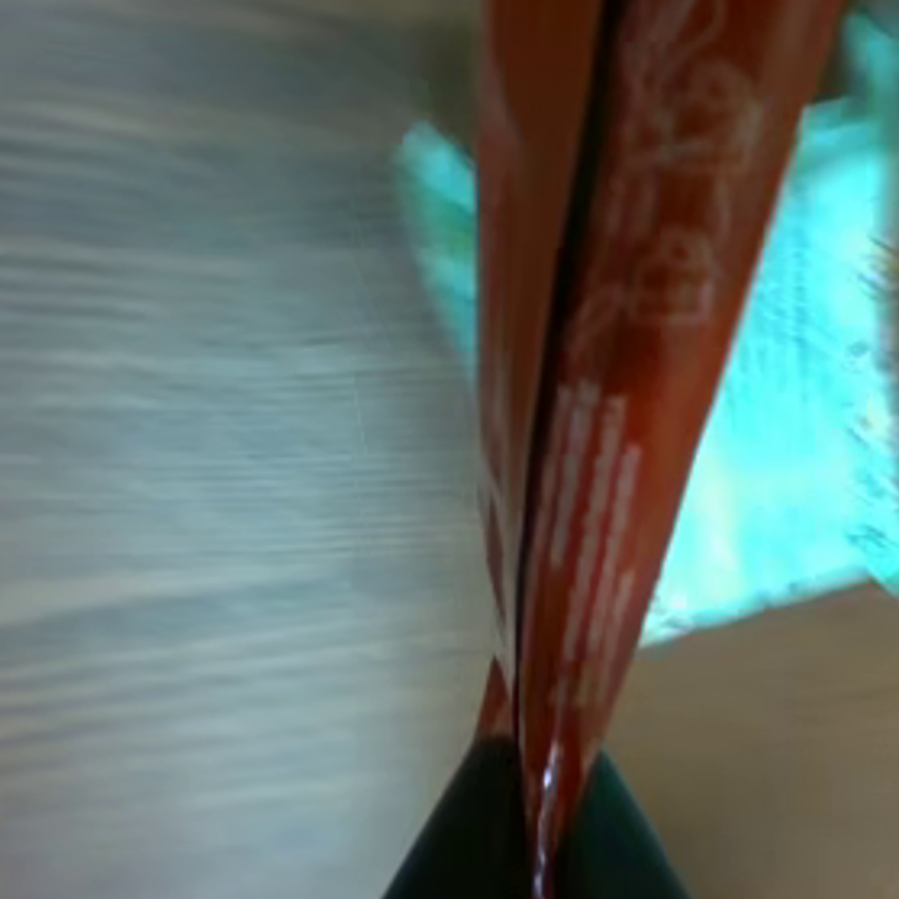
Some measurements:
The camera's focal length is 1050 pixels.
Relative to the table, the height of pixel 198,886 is 0.0 centimeters.
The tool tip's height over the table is 10.6 centimeters.
